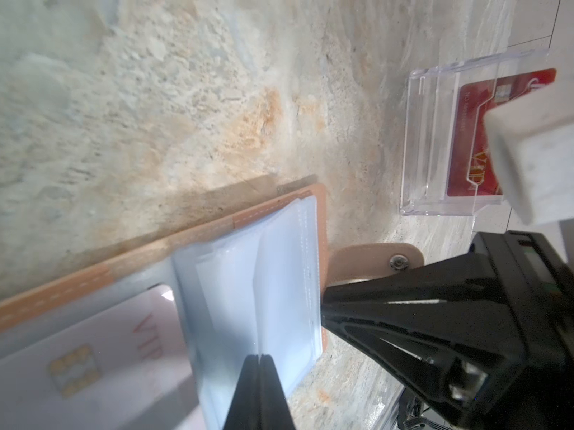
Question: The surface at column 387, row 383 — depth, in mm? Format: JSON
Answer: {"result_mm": 288}

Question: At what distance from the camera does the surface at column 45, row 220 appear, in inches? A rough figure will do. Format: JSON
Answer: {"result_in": 2}

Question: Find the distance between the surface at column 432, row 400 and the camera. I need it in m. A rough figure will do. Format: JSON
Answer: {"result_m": 0.13}

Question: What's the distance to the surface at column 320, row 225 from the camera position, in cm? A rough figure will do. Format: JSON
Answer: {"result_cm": 13}

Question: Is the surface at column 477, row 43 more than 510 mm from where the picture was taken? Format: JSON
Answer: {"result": false}

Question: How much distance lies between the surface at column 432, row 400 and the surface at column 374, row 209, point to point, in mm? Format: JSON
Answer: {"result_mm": 109}

